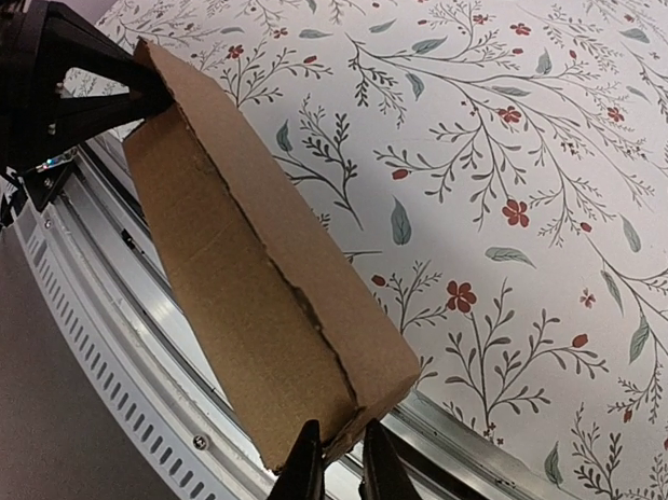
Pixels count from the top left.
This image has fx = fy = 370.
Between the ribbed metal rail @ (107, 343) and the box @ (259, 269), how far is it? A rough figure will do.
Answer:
20 cm
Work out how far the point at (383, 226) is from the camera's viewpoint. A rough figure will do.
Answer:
22 cm
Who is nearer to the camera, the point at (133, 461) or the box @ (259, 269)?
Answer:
The box @ (259, 269)
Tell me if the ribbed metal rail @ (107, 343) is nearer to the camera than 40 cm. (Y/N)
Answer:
Y
